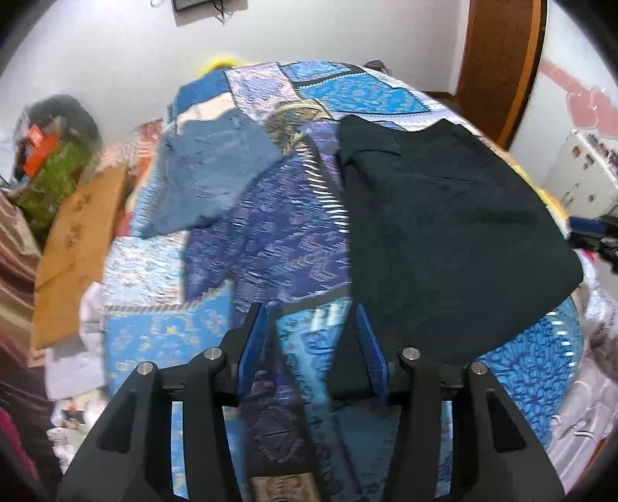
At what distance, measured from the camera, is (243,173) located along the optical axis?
0.34 meters

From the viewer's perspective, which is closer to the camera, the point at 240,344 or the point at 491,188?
the point at 240,344

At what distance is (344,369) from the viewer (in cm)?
10.9

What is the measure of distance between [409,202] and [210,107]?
22.36 inches

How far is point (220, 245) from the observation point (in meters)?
0.25

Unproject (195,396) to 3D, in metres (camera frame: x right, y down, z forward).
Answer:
(-0.033, 0.043, 0.053)

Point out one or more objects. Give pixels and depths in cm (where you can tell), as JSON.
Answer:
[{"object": "patterned bedspread", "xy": [270, 239], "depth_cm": 19.6}, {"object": "cardboard box", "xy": [77, 247]}, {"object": "wooden door", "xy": [498, 62]}]

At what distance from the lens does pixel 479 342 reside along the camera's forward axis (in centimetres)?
10.0

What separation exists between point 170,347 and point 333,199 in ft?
0.72

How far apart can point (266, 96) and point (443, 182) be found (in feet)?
1.70

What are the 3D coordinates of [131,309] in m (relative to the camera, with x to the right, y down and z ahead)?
(-0.207, 0.071, 0.211)

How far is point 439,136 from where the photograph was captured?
0.752 ft

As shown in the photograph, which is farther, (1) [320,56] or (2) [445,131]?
(1) [320,56]

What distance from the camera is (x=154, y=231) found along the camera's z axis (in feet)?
0.90

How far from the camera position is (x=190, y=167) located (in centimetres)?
38.4

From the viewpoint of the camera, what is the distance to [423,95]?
18.35 inches

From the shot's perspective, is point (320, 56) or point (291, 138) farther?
point (320, 56)

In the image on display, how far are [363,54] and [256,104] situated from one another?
1369 mm
